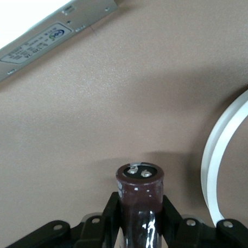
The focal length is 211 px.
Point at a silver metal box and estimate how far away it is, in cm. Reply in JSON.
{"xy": [44, 29], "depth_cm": 12.7}
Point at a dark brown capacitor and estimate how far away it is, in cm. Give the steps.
Position in the image: (139, 198)
Edges: (121, 211), (161, 211)
Apparent size = 161 - 121 = 40 px
Physical size ≈ 2.6 cm
Depth = focal length · physical size / apparent size = 211 · 2.6 / 40 = 13.7 cm
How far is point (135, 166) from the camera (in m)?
0.139
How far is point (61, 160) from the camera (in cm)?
17.7
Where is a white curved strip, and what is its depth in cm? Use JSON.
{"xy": [213, 157], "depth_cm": 14.6}
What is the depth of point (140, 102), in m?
0.164
